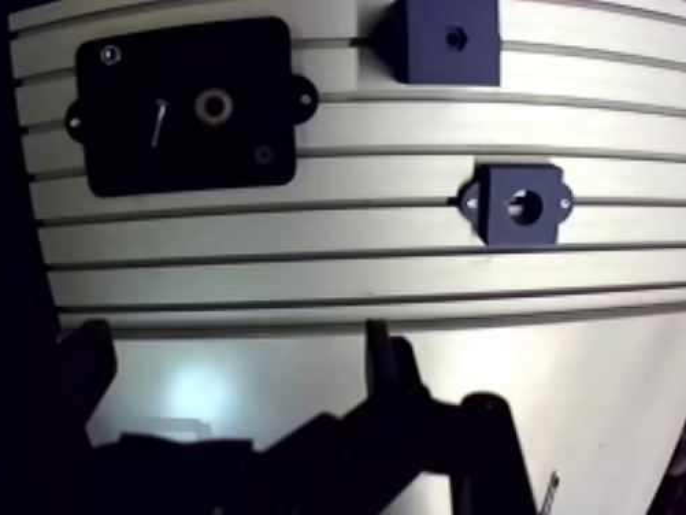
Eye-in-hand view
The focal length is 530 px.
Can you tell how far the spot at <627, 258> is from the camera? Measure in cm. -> 52.0 cm.
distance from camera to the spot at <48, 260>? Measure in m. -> 0.500 m.
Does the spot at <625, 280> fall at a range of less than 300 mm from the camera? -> No.
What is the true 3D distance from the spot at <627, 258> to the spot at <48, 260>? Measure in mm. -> 630 mm.
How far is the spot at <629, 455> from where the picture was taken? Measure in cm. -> 61.0 cm.
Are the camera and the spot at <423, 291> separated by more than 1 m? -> No.
